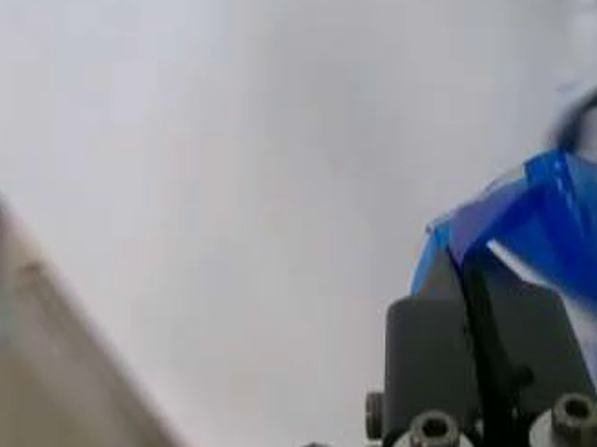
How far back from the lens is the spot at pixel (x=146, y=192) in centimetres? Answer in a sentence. I'd say 72 centimetres.
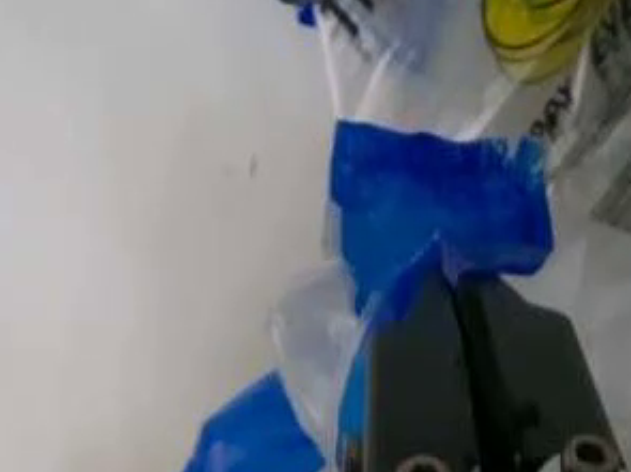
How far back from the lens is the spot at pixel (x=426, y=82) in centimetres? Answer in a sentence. I'd say 45 centimetres.
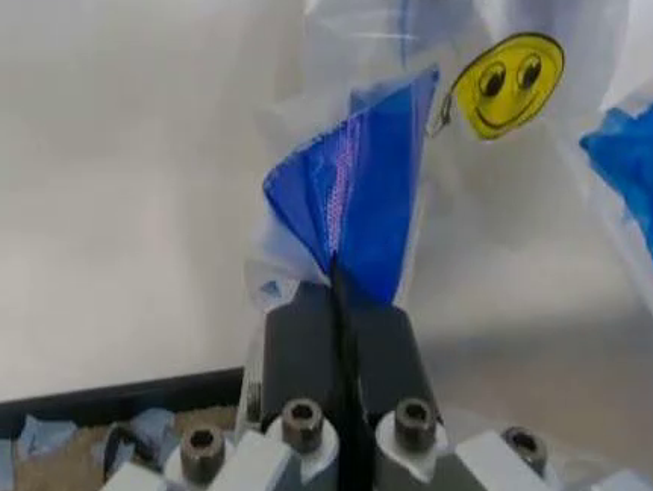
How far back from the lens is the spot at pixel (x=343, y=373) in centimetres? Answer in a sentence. I'd say 11 centimetres.
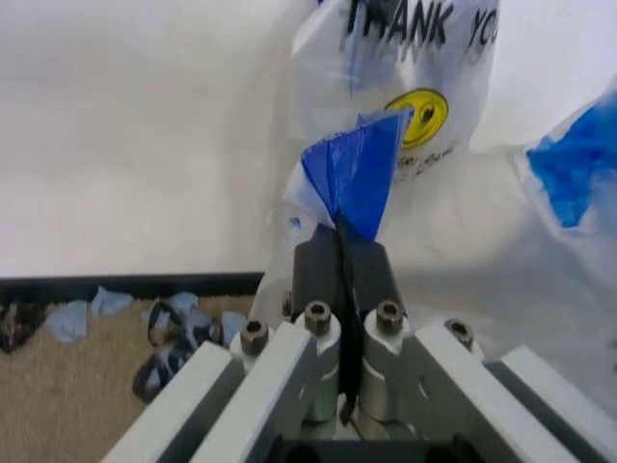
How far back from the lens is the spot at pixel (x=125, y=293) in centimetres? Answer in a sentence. I'd say 52 centimetres.
